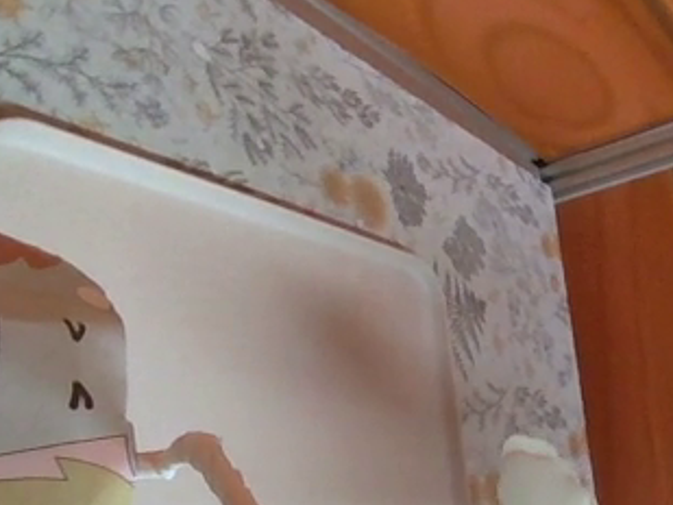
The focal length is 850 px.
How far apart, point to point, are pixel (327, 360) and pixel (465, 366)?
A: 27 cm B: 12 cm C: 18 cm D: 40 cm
C: 18 cm
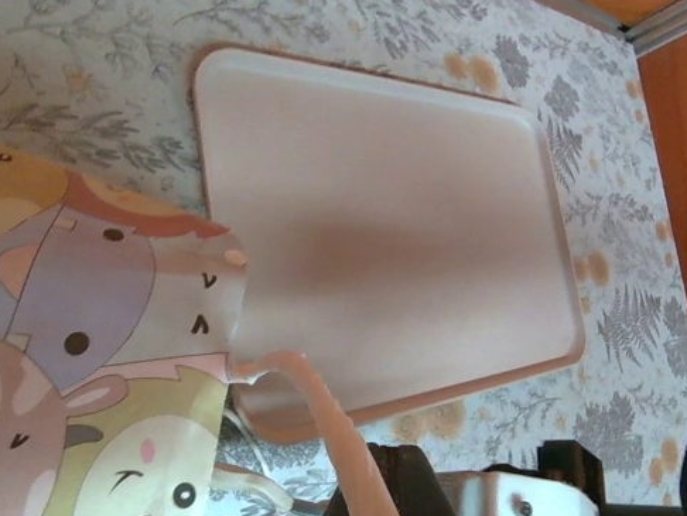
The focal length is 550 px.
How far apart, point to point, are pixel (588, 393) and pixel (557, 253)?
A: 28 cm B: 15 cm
B: 15 cm
